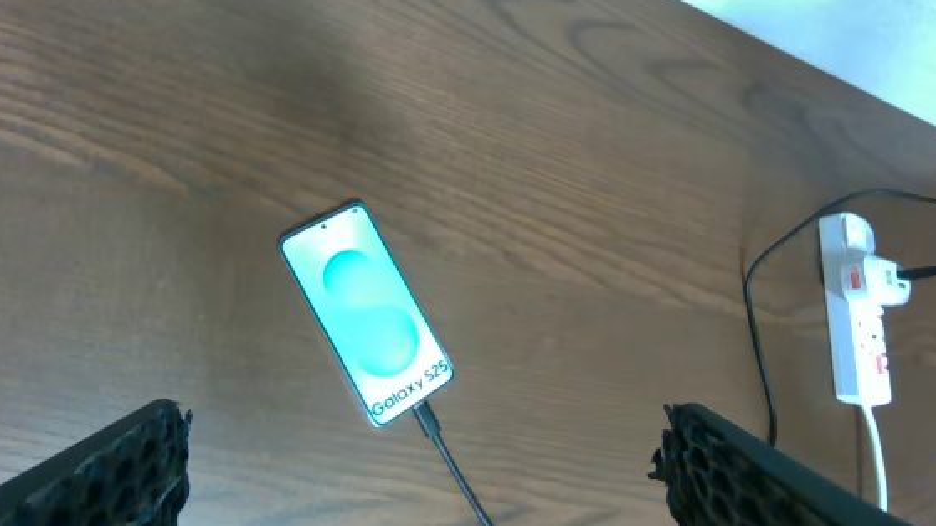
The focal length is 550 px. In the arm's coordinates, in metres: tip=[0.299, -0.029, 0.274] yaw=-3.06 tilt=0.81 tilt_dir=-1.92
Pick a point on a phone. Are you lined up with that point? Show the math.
Phone: pixel (377, 330)
Spot straight below the gripper: (243, 400)
Gap right in the picture ≈ 0.085 m
Gap up in the picture ≈ 0.048 m
Picture right, in the arm's axes = (cos(yaw), sin(yaw)) = (cos(-3.06), sin(-3.06)) = (-0.997, -0.082)
Picture up, in the arm's axes = (-sin(yaw), cos(yaw)) = (0.082, -0.997)
Move = gap right * picture right + gap up * picture up = 0.085 * (-0.997, -0.082) + 0.048 * (0.082, -0.997) = (-0.081, -0.055) m
Goal = tip + move = (0.299, -0.029) + (-0.081, -0.055) = (0.218, -0.084) m
Distance to move = sqrt((-0.081)^2 + (-0.055)^2) = 0.098 m
Lined up (within 0.02 m)? 0.098 >= 0.02, so no
